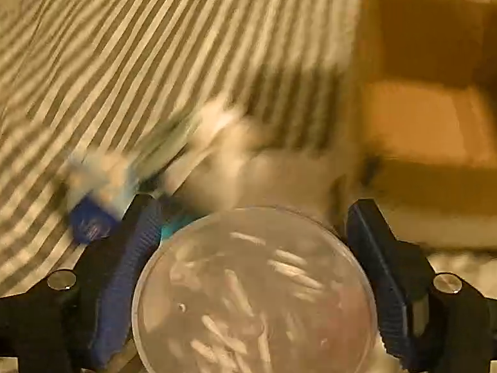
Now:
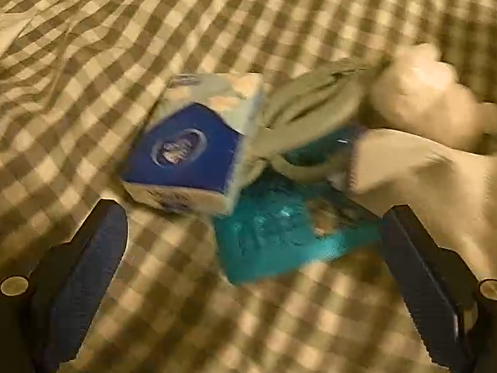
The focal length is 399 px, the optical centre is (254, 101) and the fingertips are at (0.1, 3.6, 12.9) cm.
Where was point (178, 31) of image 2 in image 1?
[71, 107]
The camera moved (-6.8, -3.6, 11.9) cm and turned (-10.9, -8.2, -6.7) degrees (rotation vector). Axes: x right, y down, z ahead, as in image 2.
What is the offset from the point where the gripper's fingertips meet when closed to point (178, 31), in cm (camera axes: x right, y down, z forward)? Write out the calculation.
In image 1: (71, 107)
Lens distortion: too large to triangulate
Depth by eye: about 23.3 cm
Right of the camera = (x - centre x) * depth / focal length = (178 - 254) * 23.3 / 399 = -4.4 cm
Down from the camera = (y - centre y) * depth / focal length = (31 - 101) * 23.3 / 399 = -4.1 cm
From the fingertips = (right, down, depth) - fingertips = (-4.4, -4.1, 23.3) - (0.1, 3.6, 12.9) = (-4.5, -7.7, 10.4) cm
Between the fingers? no
